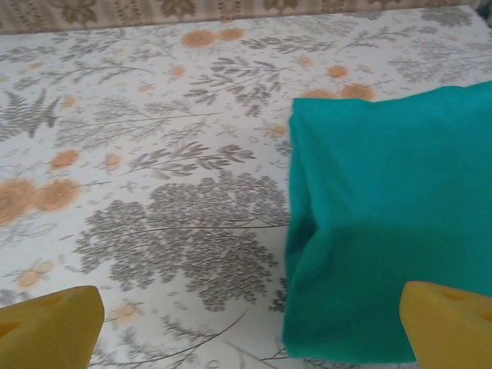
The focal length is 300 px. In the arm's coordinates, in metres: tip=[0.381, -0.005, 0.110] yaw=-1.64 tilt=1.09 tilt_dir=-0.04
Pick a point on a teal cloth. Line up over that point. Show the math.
Teal cloth: pixel (392, 176)
Spot straight below the gripper: (261, 349)
Gap right in the picture: about 0.096 m
Gap up in the picture: about 0.101 m
Picture right, in the arm's axes = (cos(yaw), sin(yaw)) = (cos(-1.64), sin(-1.64)) = (-0.069, -0.998)
Picture up, in the arm's axes = (-sin(yaw), cos(yaw)) = (0.998, -0.069)
Move = gap right * picture right + gap up * picture up = 0.096 * (-0.069, -0.998) + 0.101 * (0.998, -0.069) = (0.094, -0.103) m
Target = tip + move = (0.381, -0.005) + (0.094, -0.103) = (0.475, -0.108) m
Distance to move = sqrt(0.094^2 + (-0.103)^2) = 0.139 m
Lined up before moving (within 0.02 m)? 0.139 >= 0.02, so no
